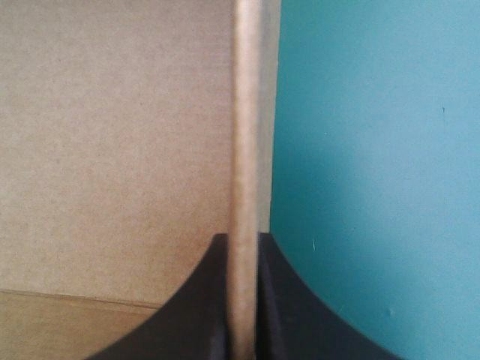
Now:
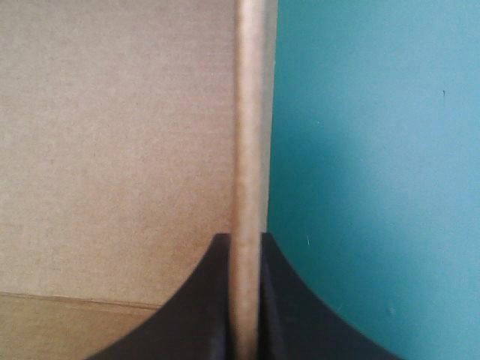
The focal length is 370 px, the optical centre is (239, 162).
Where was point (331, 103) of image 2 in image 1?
[334, 114]
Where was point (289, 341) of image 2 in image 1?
on the gripper
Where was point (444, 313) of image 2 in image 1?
[441, 315]
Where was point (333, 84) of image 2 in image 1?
[336, 95]
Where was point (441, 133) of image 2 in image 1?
[439, 144]
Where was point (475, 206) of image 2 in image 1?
[471, 214]
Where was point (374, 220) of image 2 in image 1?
[375, 226]
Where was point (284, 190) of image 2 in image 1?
[289, 197]
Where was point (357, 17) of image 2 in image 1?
[360, 32]
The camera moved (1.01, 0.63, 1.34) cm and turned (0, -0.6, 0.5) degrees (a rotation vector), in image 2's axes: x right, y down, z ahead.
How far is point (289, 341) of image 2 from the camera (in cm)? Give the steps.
Same point in image 1: it moves with the camera, so can't triangulate
Depth by eye ≈ 6.5 cm
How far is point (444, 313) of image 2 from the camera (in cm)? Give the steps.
Same point in image 1: (441, 315)
Lens distortion: small
Without the rotation = (441, 315) rotated by (0, 0.6, -0.5) degrees = (447, 314)
Disparity in x = 447 - 444 = 3 px, too small to triangulate
Depth by eye ≈ 26.5 cm
